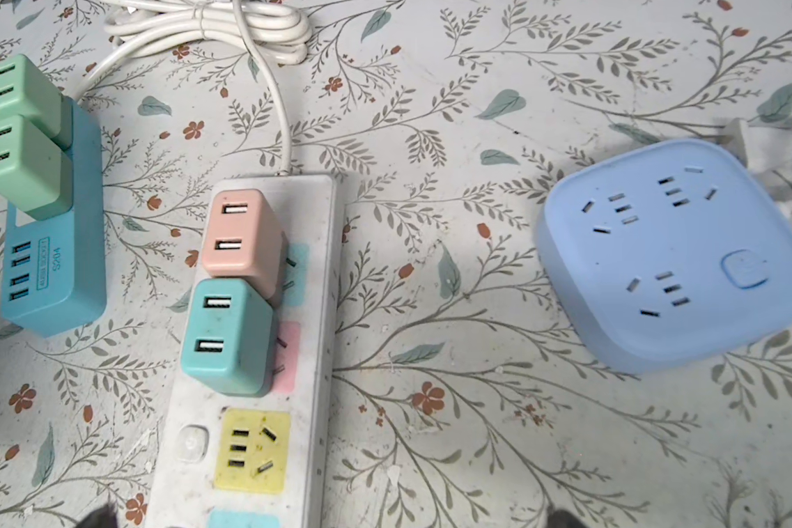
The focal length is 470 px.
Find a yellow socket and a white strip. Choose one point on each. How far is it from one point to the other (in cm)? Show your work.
Yellow socket: at (253, 449), depth ≈ 22.0 cm
White strip: at (308, 453), depth ≈ 21.5 cm
Difference in the image plane ≈ 2.6 cm
Depth difference = 22.0 - 21.5 = 0.5 cm
Distance = √(difference in the image plane² + depth difference²) = √(2.6² + 0.5²) = 2.6 cm
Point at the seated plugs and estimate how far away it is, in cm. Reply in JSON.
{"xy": [225, 338], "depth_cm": 19.4}
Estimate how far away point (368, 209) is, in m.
0.293
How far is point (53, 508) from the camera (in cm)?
25.8
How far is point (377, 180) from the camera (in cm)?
30.0
